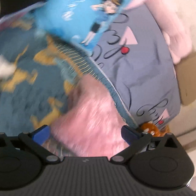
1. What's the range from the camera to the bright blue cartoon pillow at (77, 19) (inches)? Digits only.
11
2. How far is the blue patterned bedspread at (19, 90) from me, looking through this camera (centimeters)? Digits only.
18
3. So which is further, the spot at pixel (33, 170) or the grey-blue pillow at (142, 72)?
grey-blue pillow at (142, 72)
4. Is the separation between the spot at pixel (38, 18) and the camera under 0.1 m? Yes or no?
No.
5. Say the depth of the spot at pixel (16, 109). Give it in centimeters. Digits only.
16
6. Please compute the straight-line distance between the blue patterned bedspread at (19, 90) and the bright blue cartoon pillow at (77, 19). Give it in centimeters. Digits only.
27
